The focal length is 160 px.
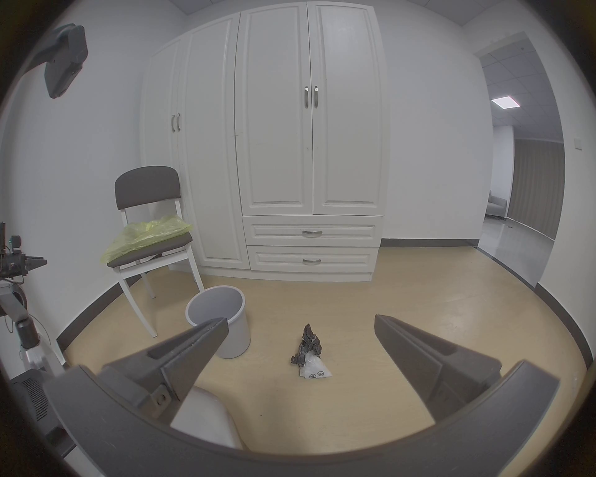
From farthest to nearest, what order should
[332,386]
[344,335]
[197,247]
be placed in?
[197,247]
[344,335]
[332,386]

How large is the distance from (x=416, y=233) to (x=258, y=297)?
155.9cm

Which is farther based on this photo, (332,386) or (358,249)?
(358,249)

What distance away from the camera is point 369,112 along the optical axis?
2.051 ft

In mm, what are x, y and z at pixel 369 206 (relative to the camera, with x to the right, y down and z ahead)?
(381, -173, 807)

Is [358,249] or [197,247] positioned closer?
[358,249]

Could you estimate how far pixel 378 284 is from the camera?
96.6 cm

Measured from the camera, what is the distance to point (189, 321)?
0.442 m

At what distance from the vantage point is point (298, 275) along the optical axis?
1015 mm

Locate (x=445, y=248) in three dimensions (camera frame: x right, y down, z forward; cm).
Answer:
(163.0, 10.5, 138.8)

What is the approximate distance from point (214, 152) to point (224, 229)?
0.448 metres

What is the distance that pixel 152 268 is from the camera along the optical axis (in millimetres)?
525

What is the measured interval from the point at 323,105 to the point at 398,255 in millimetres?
1315

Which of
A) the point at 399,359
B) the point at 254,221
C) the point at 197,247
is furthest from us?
the point at 197,247

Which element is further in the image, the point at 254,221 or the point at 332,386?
the point at 254,221

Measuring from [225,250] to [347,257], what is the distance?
77.2cm

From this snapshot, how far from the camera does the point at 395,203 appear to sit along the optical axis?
4.345 feet

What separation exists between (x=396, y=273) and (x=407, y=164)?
3.090 ft

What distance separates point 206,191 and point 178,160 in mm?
283

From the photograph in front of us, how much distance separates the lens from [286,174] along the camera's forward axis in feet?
2.579

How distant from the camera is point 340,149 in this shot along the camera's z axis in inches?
28.12

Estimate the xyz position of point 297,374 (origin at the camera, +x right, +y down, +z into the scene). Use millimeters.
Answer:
(-2, 503, 493)

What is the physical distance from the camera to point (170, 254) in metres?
0.577
